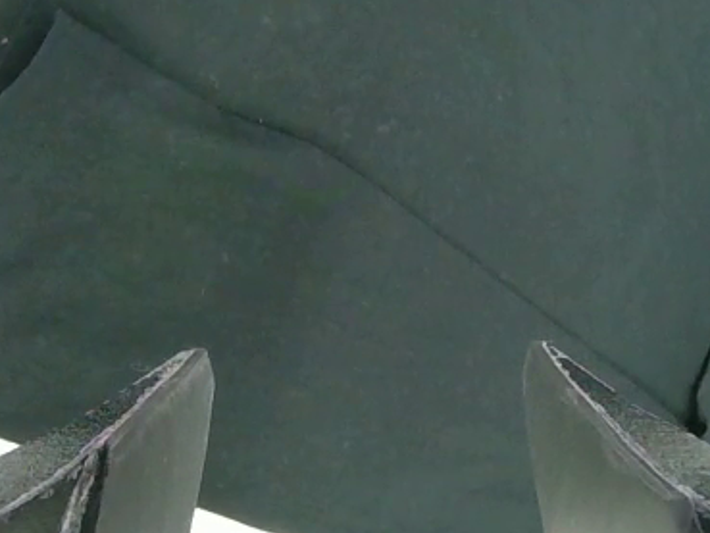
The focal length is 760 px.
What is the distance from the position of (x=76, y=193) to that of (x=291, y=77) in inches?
3.58

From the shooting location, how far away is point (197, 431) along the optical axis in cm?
13.5

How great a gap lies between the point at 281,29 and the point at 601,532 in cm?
23.2

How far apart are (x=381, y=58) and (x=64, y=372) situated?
0.565 ft

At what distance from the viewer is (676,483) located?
0.079m

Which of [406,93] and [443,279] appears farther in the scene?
[443,279]

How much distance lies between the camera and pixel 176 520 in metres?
0.121

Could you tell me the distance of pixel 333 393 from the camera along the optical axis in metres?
0.332

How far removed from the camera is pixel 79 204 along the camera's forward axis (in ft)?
0.851

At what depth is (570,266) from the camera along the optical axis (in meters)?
0.391

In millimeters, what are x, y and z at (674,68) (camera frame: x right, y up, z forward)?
(172, 107, 401)

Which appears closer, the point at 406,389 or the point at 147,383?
the point at 147,383

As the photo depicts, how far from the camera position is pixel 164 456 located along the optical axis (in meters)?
0.114

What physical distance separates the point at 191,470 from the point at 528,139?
0.272 m

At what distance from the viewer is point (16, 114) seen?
9.54 inches

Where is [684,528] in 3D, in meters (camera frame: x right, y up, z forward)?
(0.031, -0.025, 0.070)

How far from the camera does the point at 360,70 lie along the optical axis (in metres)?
0.304

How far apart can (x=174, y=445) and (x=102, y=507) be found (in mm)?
31

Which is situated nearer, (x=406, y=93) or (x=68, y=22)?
(x=68, y=22)

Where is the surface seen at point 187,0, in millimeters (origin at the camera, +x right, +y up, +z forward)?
(-58, 93, 264)

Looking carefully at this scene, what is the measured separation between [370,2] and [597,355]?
9.15 inches

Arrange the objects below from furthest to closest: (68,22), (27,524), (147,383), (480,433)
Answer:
(480,433) > (68,22) > (147,383) > (27,524)

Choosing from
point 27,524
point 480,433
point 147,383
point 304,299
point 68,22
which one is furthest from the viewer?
point 480,433
